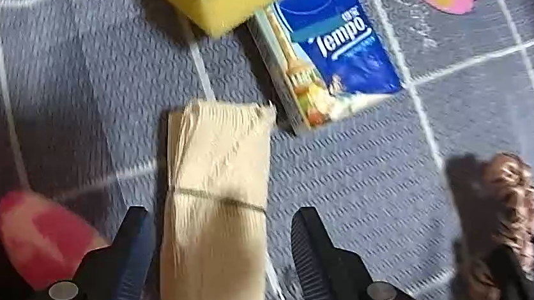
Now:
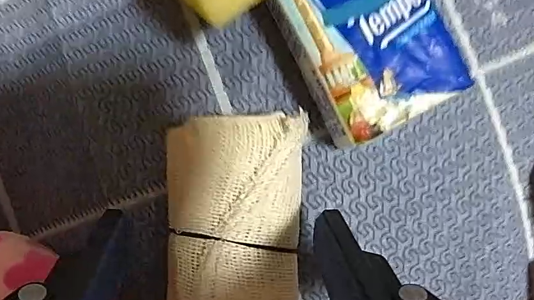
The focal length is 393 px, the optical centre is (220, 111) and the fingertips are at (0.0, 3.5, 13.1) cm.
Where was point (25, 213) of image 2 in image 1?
[39, 180]
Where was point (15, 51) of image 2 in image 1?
[39, 45]
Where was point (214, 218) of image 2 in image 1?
[202, 186]
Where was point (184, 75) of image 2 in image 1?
[180, 75]
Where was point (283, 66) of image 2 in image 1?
[256, 73]
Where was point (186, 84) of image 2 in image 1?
[181, 82]
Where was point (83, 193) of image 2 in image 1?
[94, 163]
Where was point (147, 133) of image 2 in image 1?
[149, 117]
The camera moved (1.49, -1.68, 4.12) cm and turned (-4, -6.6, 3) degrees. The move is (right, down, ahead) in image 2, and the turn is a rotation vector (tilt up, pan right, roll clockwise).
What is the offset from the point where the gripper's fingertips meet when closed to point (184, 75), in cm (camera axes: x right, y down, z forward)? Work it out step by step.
In image 1: (180, 75)
Lens distortion: small
With the camera's turn undone = (180, 75) rotated by (4, 6.6, -3) degrees = (223, 48)
Parallax in x = 223 − 184 = 39 px
Pixels from centre = 223 − 220 = 3 px
Depth = (focal length × move right − pixels from centre × move ahead) / parallax = (393 × 1.49 − 3 × 4.12) / 39 = (585.57 − 12.36) / 39 = 573.21 / 39 = 14.7 cm
Right of the camera = (x − centre x) × depth / focal length = (184 − 220) × 14.7 / 393 = -1.3 cm
Down from the camera = (y − centre y) × depth / focal length = (75 − 111) × 14.7 / 393 = -1.3 cm
Offset = (right, down, depth) − fingertips = (-1.3, -1.3, 14.7) − (0.0, 3.5, 13.1) = (-1.3, -4.8, 1.6) cm
Would closing now pinch that exact spot? no
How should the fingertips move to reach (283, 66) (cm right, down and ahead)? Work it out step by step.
In image 1: (256, 73)
Lens distortion: small
With the camera's turn undone = (256, 73) rotated by (4, 6.6, -3) degrees = (300, 41)
Parallax in y = 41 − 66 = -25 px
Pixels from centre = 41 − 111 = -70 px
Depth = (focal length × move down − pixels from centre × move ahead) / parallax = (393 × (-1.68) − (-70) × 4.12) / (-25) = (-660.24 − (-288.4)) / (-25) = -371.84 / (-25) = 14.9 cm
Right of the camera = (x − centre x) × depth / focal length = (283 − 220) × 14.9 / 393 = 2.4 cm
Down from the camera = (y − centre y) × depth / focal length = (66 − 111) × 14.9 / 393 = -1.7 cm
Offset = (right, down, depth) − fingertips = (2.4, -1.7, 14.9) − (0.0, 3.5, 13.1) = (2.4, -5.2, 1.8) cm
Would closing now pinch that exact spot? no
